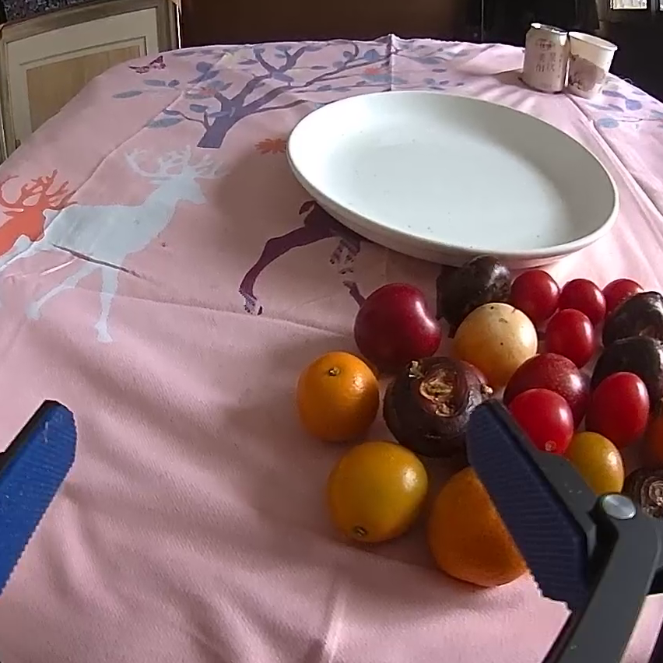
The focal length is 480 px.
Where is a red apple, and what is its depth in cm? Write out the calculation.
Location: (395, 327)
Edges: (357, 345), (429, 309)
Size in pixels = sqrt((429 - 357)^2 + (345 - 309)^2) = 80 px
True size ≈ 3.7 cm
Distance from the camera = focal length * true size / size in pixels = 480 * 3.7 / 80 = 22.2 cm
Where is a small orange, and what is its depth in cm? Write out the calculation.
Location: (339, 398)
Edges: (338, 352), (338, 441)
Size in pixels = 441 - 352 = 89 px
True size ≈ 3.7 cm
Distance from the camera = focal length * true size / size in pixels = 480 * 3.7 / 89 = 20.0 cm
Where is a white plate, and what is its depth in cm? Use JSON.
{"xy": [434, 176], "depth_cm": 36.3}
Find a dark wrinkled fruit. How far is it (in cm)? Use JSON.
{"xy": [430, 401], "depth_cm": 16.5}
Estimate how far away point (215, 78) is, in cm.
62.1
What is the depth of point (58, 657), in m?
0.116
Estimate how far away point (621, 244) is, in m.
0.289
